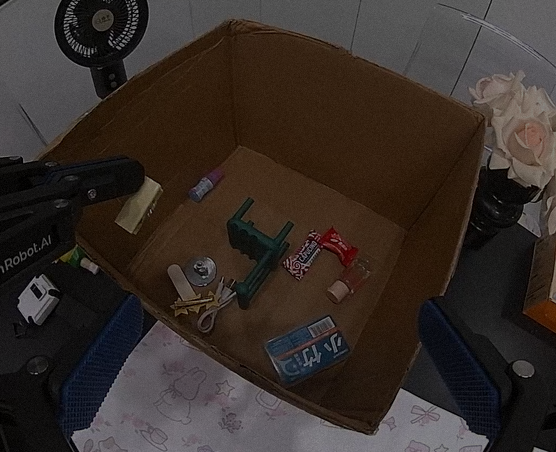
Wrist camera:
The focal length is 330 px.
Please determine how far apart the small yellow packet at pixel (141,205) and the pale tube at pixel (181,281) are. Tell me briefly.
About 215 millimeters apart.
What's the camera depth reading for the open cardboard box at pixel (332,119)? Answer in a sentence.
It's roughly 353 millimeters from the lens.
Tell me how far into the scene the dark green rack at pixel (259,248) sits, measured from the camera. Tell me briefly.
354 millimeters from the camera.
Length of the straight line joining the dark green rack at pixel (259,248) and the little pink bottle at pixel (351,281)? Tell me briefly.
About 117 millimeters.
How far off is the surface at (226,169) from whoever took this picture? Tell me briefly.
About 464 millimeters from the camera.
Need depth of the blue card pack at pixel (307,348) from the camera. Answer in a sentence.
The camera is 319 millimeters from the blue card pack at pixel (307,348).
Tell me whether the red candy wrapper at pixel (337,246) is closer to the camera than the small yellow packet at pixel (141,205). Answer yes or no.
no
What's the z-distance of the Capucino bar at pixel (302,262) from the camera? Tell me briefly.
About 394 millimeters from the camera.
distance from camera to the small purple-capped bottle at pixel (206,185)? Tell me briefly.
Close to 428 millimeters.
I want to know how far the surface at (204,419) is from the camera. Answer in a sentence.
The surface at (204,419) sits about 314 millimeters away.
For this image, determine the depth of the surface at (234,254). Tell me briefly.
Around 401 millimeters.
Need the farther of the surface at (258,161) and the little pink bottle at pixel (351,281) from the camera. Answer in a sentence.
The surface at (258,161) is the farther one.
